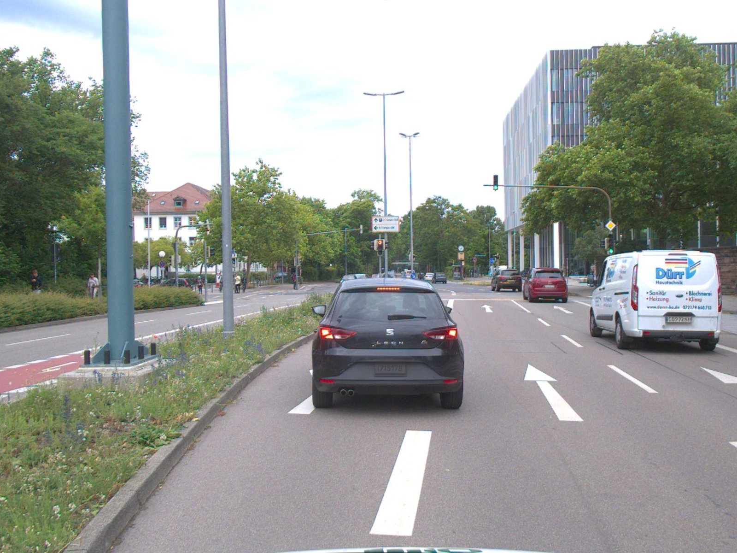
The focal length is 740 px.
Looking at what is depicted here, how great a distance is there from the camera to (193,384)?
825cm

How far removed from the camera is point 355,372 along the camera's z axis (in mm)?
7534

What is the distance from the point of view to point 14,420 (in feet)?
22.3

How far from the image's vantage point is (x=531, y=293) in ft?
114

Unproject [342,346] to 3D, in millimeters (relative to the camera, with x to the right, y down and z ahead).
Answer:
(-265, 672, 7522)

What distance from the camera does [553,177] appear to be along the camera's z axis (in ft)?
151

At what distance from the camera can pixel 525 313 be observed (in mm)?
27160

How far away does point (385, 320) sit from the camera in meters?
7.57

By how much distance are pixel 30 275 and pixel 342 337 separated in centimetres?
3589

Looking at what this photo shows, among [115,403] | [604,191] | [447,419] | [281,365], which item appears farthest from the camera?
[604,191]

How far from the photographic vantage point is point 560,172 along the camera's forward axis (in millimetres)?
45747

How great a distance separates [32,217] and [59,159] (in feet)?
14.4

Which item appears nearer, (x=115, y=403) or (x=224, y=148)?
(x=115, y=403)

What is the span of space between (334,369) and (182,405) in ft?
5.11

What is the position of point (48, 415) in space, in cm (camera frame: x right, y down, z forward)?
(-302, 125, 709)

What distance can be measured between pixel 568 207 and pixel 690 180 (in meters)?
7.43

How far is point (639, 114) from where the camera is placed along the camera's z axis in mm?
52859

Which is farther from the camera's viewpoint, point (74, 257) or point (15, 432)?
point (74, 257)

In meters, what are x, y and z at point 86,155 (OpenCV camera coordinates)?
(-14.49, -5.93, 38.56)

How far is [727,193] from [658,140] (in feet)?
21.7

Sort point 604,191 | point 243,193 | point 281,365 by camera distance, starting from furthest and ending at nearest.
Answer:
point 243,193
point 604,191
point 281,365

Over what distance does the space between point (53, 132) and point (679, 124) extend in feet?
119

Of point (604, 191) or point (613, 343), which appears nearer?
point (613, 343)
